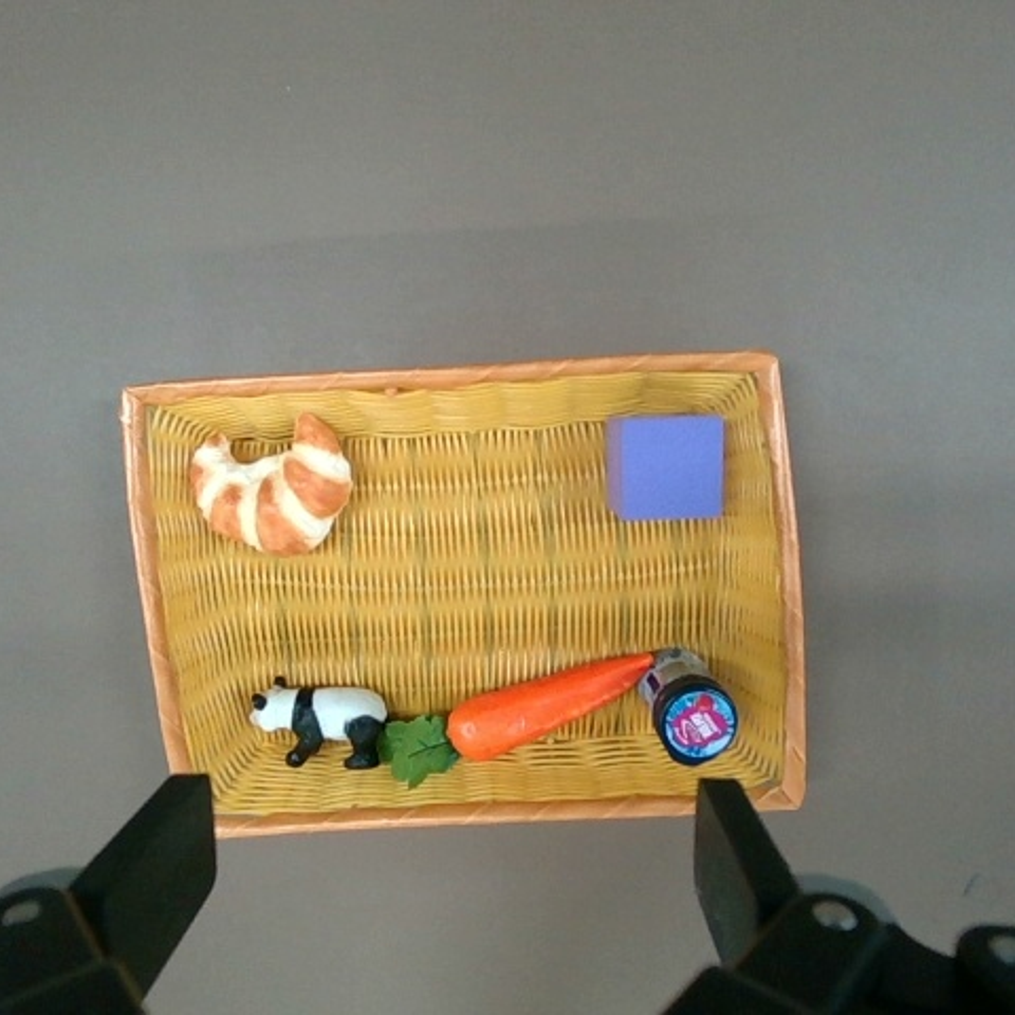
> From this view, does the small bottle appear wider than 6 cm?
Nope
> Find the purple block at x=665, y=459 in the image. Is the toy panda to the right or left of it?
left
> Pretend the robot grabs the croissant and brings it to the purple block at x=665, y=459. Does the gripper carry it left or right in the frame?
right
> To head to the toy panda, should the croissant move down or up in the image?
down
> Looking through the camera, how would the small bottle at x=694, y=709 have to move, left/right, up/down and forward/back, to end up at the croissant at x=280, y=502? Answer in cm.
left by 24.9; up by 12.1; forward by 2.7
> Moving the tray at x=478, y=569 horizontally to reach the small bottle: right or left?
right
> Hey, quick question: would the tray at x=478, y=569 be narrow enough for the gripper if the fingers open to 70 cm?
Yep
